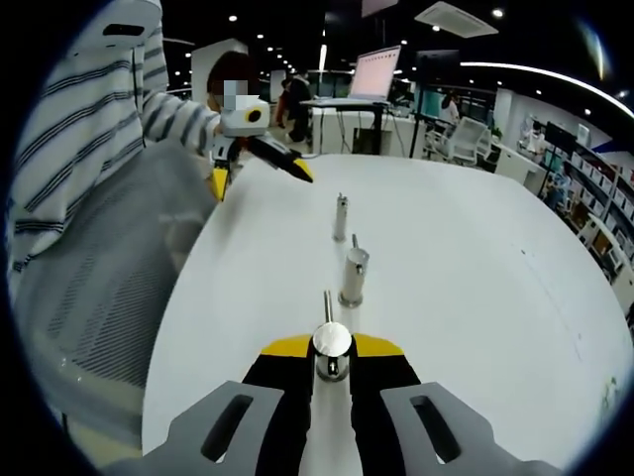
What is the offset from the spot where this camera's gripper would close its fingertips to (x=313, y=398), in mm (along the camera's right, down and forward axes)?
(-15, 64, 11)

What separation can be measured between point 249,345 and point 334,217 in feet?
0.755

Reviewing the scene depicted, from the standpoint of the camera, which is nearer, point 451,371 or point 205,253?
point 451,371

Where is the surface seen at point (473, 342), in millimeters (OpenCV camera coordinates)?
(156, 107, 166)

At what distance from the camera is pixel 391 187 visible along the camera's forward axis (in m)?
0.434

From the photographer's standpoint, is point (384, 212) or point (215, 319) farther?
point (384, 212)

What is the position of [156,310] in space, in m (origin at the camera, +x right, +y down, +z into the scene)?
(-0.229, 0.091, 0.201)

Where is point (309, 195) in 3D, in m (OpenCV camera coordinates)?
(-0.033, -0.089, 0.390)

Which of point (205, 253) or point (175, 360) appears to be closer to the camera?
point (175, 360)

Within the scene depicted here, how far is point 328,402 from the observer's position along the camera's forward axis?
0.133 metres

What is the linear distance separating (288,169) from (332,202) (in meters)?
0.098

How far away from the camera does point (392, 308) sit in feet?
0.676

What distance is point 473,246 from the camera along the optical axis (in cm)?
29.0

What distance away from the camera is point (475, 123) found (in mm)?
1540

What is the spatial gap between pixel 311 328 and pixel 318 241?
0.427 feet

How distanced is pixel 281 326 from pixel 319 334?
0.323ft

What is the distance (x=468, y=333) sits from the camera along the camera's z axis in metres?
0.175

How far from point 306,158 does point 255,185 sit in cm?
21.5

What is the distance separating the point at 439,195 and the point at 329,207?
0.266m

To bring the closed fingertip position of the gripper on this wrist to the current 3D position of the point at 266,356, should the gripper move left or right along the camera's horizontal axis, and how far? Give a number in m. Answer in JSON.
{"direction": "left", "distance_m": 0.031}

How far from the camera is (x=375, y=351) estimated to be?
0.088 metres

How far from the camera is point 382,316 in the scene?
19.9cm

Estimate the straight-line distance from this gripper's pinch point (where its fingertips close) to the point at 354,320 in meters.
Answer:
0.075

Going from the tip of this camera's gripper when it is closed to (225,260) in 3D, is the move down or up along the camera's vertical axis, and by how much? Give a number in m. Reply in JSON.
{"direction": "up", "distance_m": 0.039}

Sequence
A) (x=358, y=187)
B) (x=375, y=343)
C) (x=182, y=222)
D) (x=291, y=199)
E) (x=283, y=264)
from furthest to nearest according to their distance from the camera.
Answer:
1. (x=358, y=187)
2. (x=291, y=199)
3. (x=182, y=222)
4. (x=283, y=264)
5. (x=375, y=343)

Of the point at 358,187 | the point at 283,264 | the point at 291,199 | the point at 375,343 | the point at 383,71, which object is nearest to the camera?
the point at 375,343

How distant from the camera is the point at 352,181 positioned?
0.448 metres
